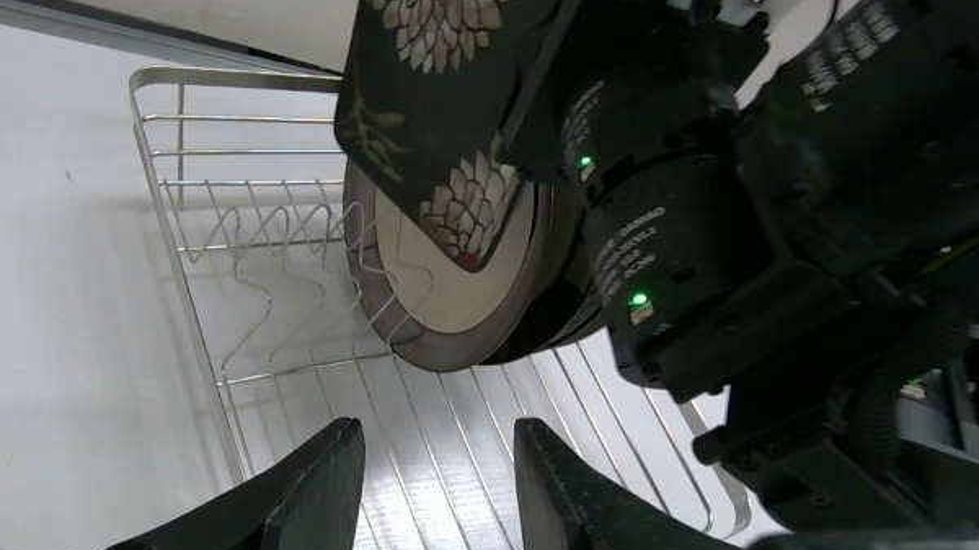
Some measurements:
Q1. Can you tell how far the beige dark-rimmed plate at pixel 457,284 is from the camera?
Options: 80 cm | 317 cm | 40 cm | 159 cm
A1. 40 cm

